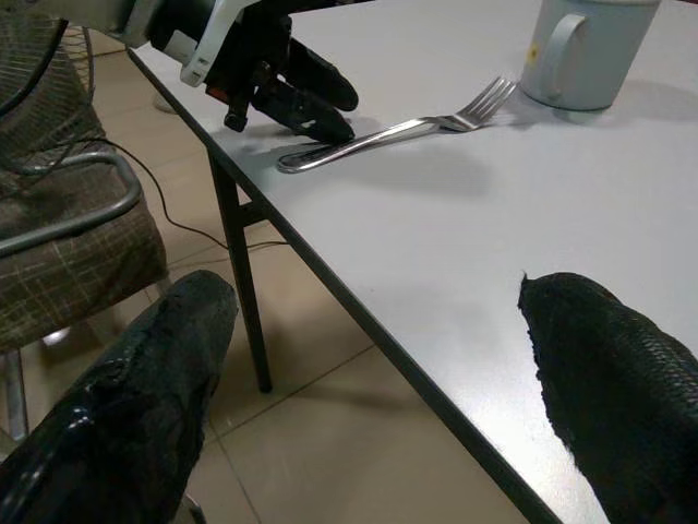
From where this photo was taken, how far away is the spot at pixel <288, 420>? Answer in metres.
It's 0.861 metres away.

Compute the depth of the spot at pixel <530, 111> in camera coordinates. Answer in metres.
Looks like 0.368 metres.

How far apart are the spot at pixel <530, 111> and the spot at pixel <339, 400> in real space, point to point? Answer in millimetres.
The distance is about 668 millimetres.

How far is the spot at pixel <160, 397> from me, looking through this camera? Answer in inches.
2.6 inches.

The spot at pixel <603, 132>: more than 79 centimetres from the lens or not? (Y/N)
N

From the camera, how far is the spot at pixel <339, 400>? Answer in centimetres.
Estimated at 87.6 centimetres.

